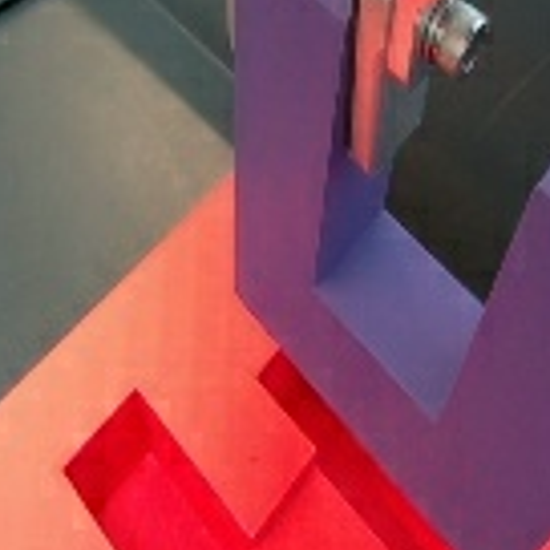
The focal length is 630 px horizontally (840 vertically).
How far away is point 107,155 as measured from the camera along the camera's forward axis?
1.189ft

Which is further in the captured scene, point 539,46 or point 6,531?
point 539,46

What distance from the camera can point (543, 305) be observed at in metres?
0.11

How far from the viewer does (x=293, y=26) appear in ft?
0.42

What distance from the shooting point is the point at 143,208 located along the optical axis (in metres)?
0.35

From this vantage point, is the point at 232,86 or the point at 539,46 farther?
the point at 232,86

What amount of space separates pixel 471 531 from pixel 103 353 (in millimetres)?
146

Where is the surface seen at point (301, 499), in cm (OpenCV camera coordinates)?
(1.0, 6.1, 23.6)

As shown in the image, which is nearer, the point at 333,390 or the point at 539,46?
the point at 333,390

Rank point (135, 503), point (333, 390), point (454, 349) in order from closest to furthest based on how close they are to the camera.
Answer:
point (454, 349), point (333, 390), point (135, 503)

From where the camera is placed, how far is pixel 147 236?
1.113 ft

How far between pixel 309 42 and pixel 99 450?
0.534ft

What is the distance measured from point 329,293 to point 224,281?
9.9cm

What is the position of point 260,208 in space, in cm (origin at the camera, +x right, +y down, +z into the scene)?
(-0.4, -1.4, 17.4)

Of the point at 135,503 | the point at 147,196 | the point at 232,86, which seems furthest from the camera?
the point at 232,86

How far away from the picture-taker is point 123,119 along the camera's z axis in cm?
37.6

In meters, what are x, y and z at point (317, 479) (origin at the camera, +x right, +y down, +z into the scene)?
(0.016, 0.056, 0.239)

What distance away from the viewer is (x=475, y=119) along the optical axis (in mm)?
300

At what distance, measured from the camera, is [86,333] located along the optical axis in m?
0.25

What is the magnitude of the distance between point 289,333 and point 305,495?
6.2 centimetres

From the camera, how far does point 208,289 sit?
26.5 cm

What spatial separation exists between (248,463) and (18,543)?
0.262 ft

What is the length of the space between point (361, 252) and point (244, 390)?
0.08 metres
